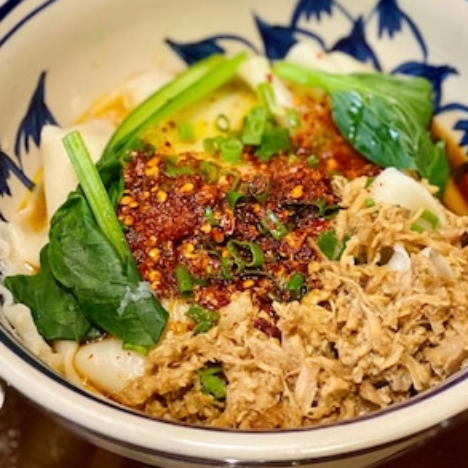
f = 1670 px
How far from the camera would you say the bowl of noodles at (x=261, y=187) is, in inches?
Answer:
18.0
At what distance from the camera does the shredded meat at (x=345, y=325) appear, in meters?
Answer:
0.419
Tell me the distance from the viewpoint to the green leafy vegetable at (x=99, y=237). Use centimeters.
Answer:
44.2
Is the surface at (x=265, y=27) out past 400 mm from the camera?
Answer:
yep
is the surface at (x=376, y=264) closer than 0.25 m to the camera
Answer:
nope
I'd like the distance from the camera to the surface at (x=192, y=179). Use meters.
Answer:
0.458
